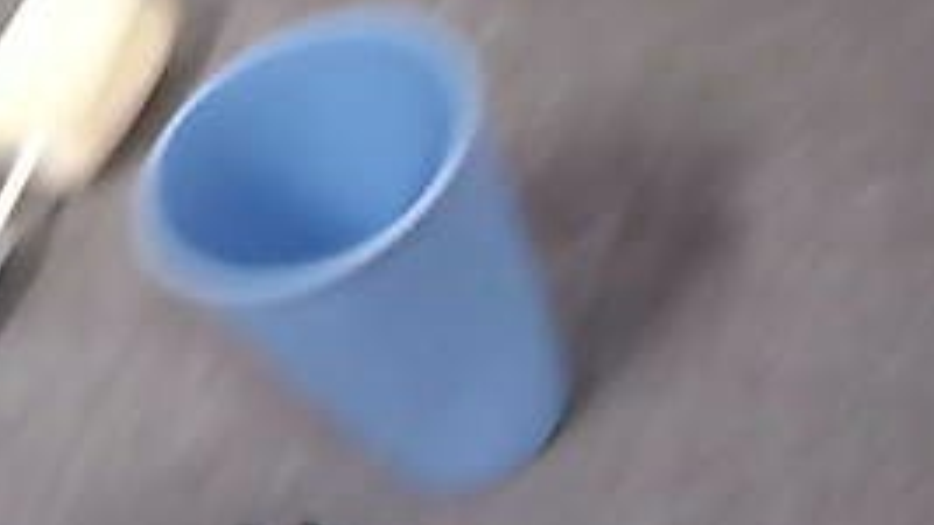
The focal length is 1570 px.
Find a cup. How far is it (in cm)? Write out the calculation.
Location: (327, 201)
Edges: (211, 81), (565, 367)
Size in the image = √((565 − 211)² + (367 − 81)²) = 455 px
Real size ≈ 11.4 cm
Distance from the camera = focal length × real size / size in the image = 1570 × 11.4 / 455 = 39.3 cm
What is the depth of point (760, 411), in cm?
38.1
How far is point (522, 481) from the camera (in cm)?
39.9
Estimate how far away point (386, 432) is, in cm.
38.3
